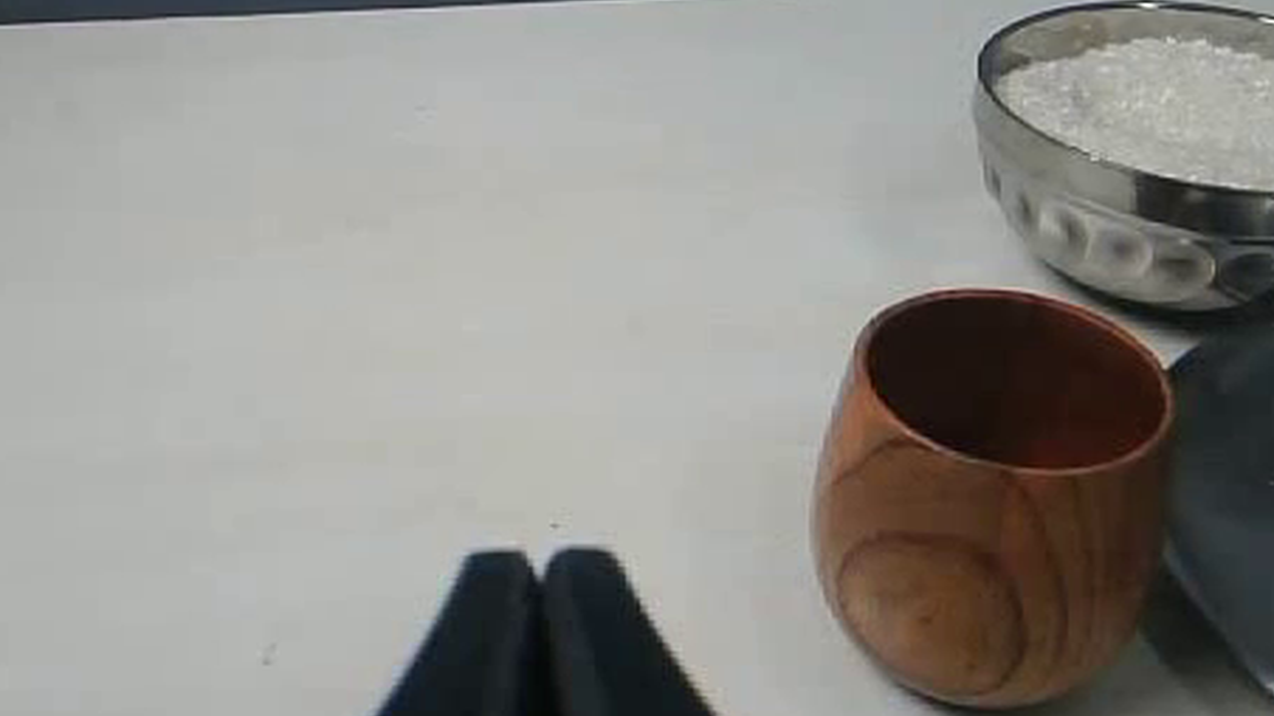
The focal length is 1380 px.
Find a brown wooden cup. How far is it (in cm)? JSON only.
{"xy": [937, 553], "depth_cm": 28.6}
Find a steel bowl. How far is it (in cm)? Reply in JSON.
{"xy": [1151, 238], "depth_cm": 40.6}
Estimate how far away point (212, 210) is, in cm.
52.1
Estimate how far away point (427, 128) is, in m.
0.57
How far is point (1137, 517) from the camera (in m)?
0.28
